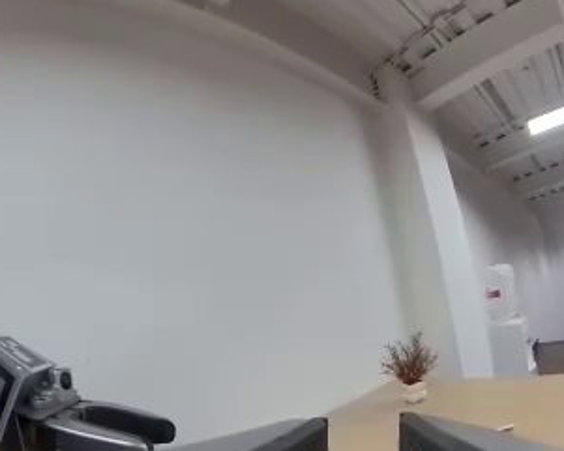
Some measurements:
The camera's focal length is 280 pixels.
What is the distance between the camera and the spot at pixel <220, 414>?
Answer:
Roughly 88.2 centimetres from the viewpoint.
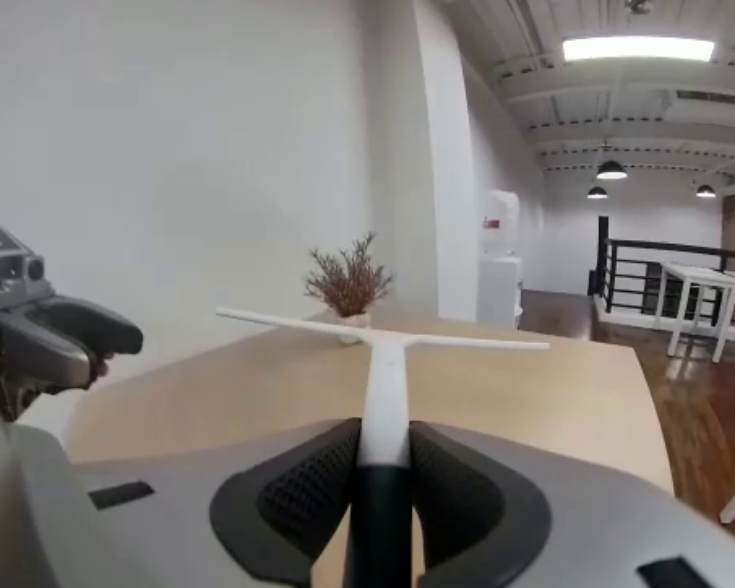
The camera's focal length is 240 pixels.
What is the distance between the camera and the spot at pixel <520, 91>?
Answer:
Roughly 204.7 centimetres from the viewpoint.
